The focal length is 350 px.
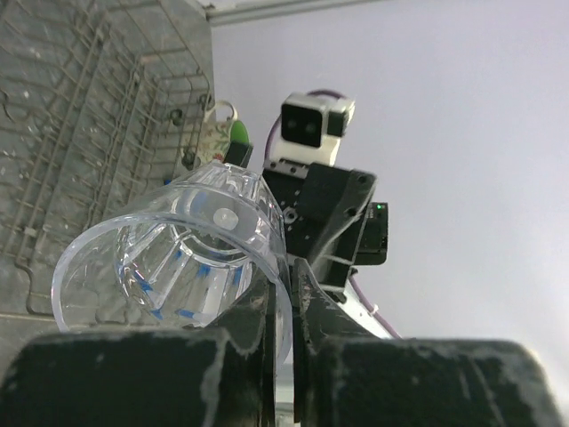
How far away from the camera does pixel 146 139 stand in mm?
590

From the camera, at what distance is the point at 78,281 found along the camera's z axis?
129 millimetres

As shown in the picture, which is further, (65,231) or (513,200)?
(513,200)

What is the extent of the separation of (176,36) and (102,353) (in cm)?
77.3

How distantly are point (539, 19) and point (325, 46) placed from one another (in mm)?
442

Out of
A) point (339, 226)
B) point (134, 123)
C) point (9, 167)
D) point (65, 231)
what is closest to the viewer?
point (339, 226)

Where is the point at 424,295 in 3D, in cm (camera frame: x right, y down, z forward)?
(32.3, 19.9, 82.9)

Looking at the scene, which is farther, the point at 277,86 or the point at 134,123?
the point at 277,86

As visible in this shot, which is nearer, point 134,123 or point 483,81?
point 134,123

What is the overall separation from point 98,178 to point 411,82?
666 mm

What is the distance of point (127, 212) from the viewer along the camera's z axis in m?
0.116

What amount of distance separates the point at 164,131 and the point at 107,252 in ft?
1.824

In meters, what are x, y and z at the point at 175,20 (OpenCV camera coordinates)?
(-0.229, -0.385, 0.686)

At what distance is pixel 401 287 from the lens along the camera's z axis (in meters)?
0.841

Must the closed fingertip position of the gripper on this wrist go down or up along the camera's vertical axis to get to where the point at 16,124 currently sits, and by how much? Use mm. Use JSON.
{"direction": "up", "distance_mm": 117}

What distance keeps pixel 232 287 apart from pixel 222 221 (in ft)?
0.200

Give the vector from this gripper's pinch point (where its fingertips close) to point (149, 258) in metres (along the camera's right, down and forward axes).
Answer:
(-0.061, 0.001, 0.008)

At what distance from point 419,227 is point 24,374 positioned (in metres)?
0.845

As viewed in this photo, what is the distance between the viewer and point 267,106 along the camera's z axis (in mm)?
865

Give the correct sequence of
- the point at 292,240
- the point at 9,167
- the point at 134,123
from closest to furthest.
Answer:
the point at 292,240
the point at 9,167
the point at 134,123

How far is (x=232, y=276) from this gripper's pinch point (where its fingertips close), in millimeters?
38

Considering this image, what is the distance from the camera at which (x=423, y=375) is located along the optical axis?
32 mm

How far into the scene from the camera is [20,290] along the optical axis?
1.250ft

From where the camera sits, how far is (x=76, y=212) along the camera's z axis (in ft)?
1.485

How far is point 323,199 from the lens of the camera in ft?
0.997

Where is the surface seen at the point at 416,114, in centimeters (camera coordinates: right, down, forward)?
(28.7, -22.4, 78.4)

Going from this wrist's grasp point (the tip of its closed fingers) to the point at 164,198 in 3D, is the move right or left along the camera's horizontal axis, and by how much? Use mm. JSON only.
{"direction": "left", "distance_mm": 43}
